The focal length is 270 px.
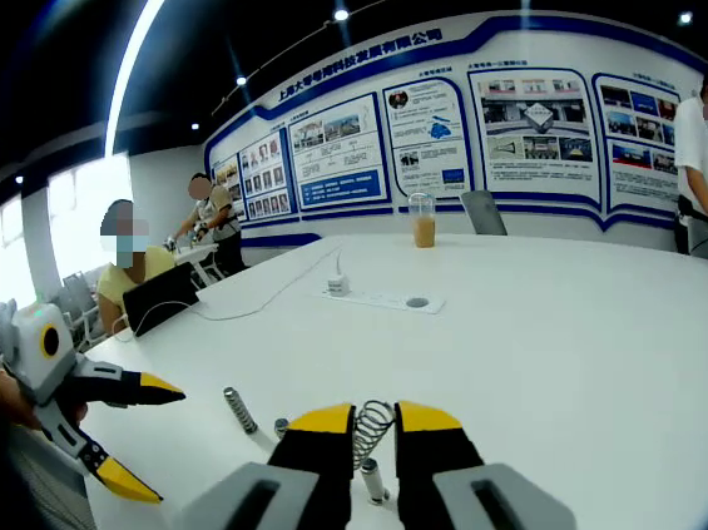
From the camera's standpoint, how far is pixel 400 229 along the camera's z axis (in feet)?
7.85

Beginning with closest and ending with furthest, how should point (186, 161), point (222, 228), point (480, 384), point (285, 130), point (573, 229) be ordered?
point (480, 384), point (573, 229), point (222, 228), point (285, 130), point (186, 161)

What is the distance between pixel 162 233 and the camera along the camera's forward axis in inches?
145.56

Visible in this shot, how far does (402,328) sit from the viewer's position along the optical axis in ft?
1.26

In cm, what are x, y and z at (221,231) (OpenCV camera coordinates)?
(-126.2, -33.1, 226.5)

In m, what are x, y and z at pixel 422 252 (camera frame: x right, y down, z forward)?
(0.205, -0.039, 0.770)

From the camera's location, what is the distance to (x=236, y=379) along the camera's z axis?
31.4cm

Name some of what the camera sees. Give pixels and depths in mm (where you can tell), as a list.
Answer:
- laptop [161, 298]: 563 mm
- seated person [140, 272]

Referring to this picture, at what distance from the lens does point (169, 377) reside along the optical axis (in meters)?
0.32

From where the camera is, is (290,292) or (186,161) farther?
(186,161)

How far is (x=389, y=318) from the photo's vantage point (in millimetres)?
418

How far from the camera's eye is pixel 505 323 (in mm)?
336

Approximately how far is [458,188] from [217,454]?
2165mm

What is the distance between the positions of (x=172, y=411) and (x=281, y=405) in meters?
0.17

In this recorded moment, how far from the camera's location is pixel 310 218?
9.850ft

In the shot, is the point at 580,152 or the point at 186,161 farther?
the point at 186,161

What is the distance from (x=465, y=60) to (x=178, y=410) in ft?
8.05

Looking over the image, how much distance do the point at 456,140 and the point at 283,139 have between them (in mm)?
2001
